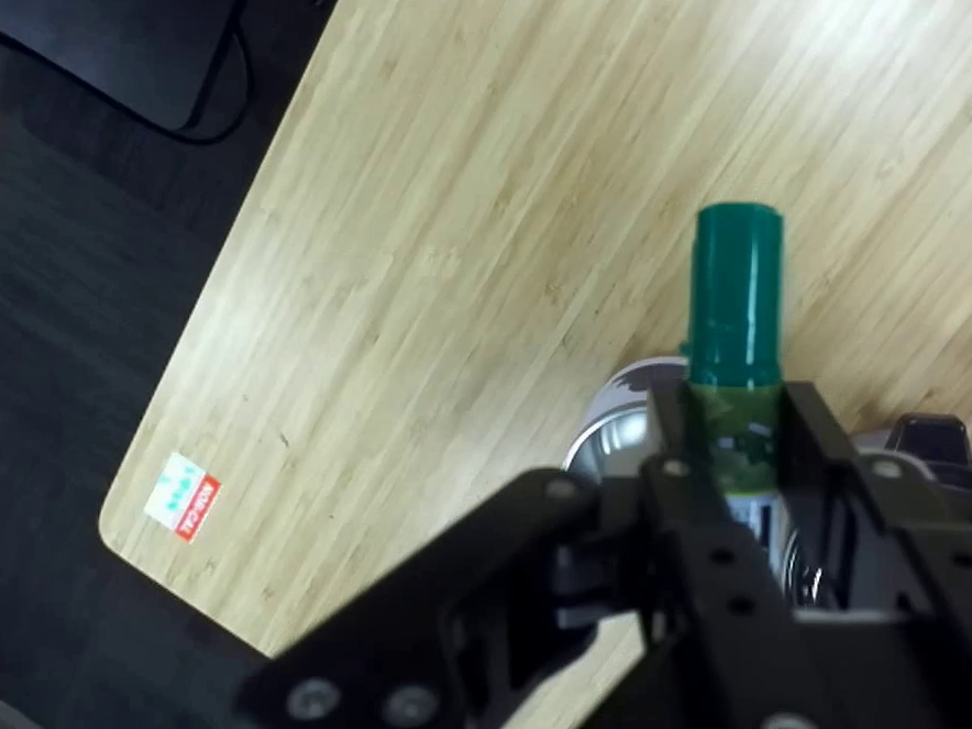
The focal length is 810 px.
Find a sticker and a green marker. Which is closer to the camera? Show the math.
Sticker: pixel (184, 497), depth ≈ 50.3 cm
Green marker: pixel (735, 290), depth ≈ 15.7 cm
Compare the depths: 15.7 < 50.3
Closer: green marker
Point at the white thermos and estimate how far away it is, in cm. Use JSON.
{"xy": [610, 399], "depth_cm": 35.7}
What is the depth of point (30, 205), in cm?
146.8
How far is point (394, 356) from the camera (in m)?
0.456
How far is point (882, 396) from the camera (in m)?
0.417
